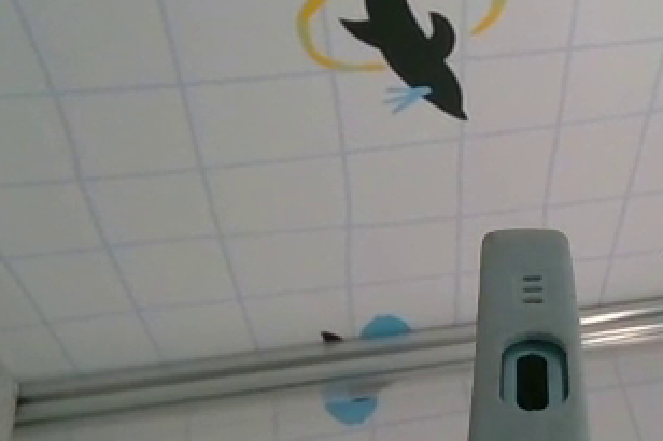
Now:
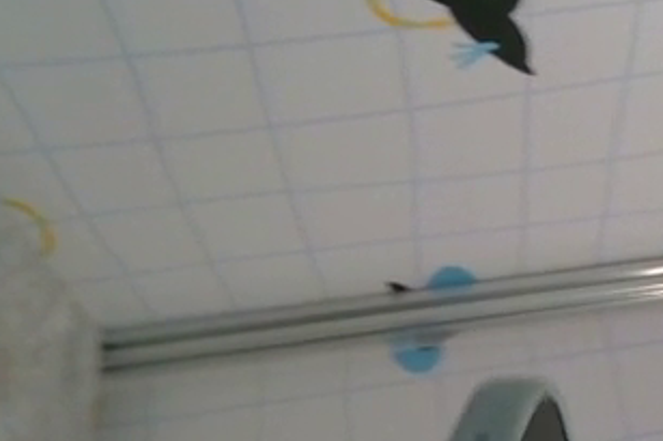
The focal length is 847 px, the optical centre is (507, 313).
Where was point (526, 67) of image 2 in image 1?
[460, 112]
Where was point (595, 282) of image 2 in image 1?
hidden
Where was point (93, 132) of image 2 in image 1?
[15, 171]
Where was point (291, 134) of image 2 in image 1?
[223, 176]
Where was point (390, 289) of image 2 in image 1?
[323, 339]
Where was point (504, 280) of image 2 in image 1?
[439, 330]
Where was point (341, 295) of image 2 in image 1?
[272, 345]
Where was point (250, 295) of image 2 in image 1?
[178, 345]
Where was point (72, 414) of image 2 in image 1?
out of view
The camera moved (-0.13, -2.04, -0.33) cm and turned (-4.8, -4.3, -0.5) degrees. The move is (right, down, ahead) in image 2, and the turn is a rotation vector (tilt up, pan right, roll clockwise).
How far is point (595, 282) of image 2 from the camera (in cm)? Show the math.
In image 1: hidden, so can't triangulate
Estimated depth ≈ 79.9 cm
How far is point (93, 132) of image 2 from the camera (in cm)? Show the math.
In image 1: (15, 171)
Lens distortion: small
With the camera's turn undone = (15, 171) rotated by (4.8, 4.3, 0.5) degrees = (90, 100)
Disparity in y = 100 - 132 = -32 px
Pixels from centre = 100 - 313 = -213 px
Depth = (focal length × move down - pixels from centre × move ahead) / disparity = (847 × (-2.04) - (-213) × (-0.33)) / (-32) = (-1727.88 - 70.29) / (-32) = -1798.17 / (-32) = 56.2 cm
